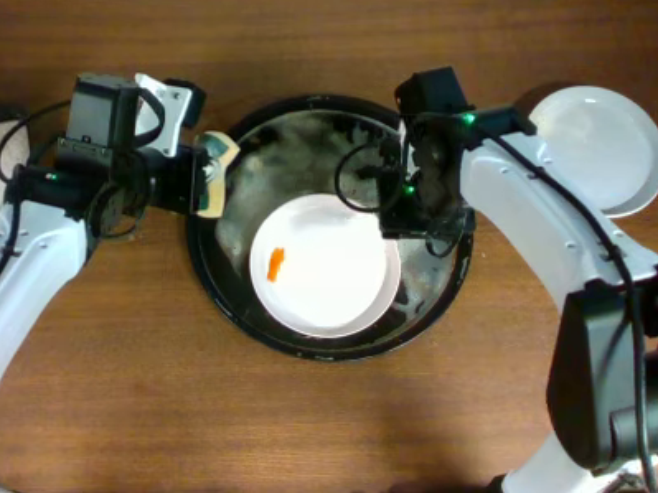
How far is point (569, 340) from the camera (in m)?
0.477
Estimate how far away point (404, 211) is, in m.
0.801
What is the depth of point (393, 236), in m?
0.819
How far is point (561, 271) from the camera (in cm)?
51.0
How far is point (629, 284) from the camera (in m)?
0.474
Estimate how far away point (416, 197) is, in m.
0.761
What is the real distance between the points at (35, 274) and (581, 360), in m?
0.365
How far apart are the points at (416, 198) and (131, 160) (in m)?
0.288
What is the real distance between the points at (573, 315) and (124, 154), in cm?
42.1
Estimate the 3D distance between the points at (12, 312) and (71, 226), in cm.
9.0
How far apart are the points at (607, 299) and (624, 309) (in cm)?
1.1
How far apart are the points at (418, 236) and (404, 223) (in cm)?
2.8
